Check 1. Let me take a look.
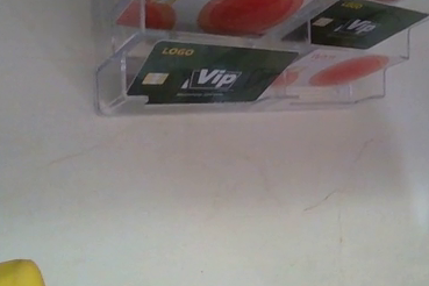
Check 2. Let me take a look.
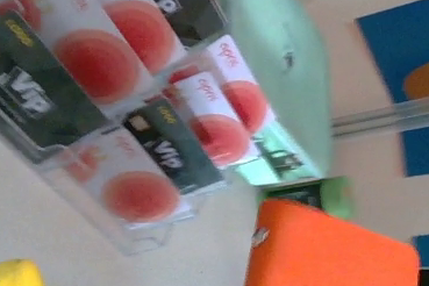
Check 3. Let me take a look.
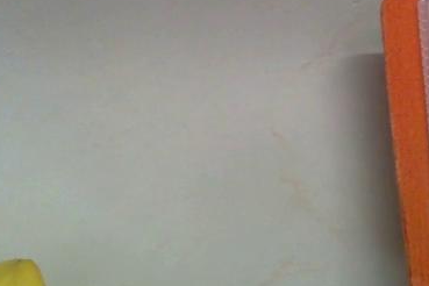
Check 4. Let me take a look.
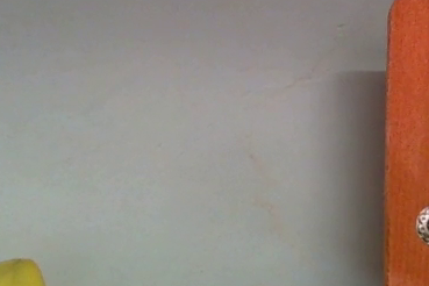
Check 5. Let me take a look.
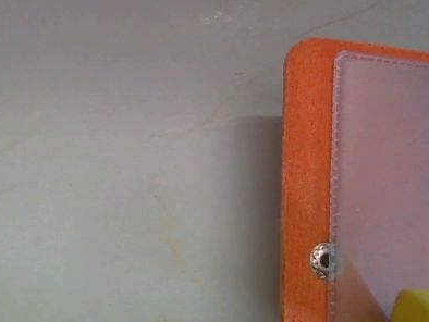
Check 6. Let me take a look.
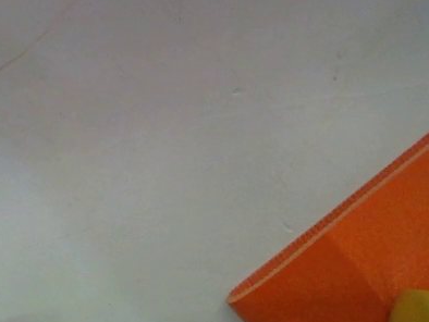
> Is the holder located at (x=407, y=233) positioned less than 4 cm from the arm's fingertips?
no
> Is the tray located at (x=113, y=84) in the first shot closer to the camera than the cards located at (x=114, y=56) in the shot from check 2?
yes
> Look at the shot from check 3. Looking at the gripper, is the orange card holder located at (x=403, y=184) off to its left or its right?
right
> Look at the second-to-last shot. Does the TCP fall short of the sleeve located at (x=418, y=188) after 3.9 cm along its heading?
no
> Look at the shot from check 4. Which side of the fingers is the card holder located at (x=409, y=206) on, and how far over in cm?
2.9 right
